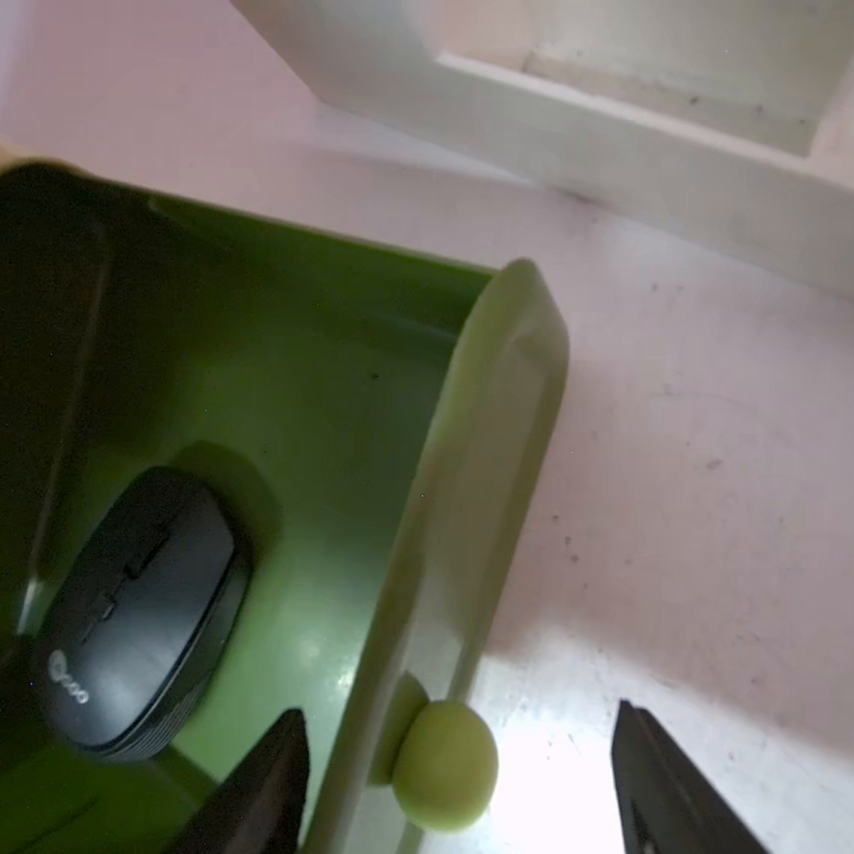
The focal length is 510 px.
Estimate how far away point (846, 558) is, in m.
0.119
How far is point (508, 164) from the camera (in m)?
0.150
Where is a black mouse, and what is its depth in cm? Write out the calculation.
Location: (134, 633)
Edges: (66, 576), (219, 655)
Span in the image = sqrt((219 - 66)**2 + (655 - 576)**2) = 172 px
Physical span ~ 6.1 cm
Depth = focal length * physical span / span in the image = 510 * 6.1 / 172 = 18.1 cm
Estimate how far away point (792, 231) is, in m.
0.107
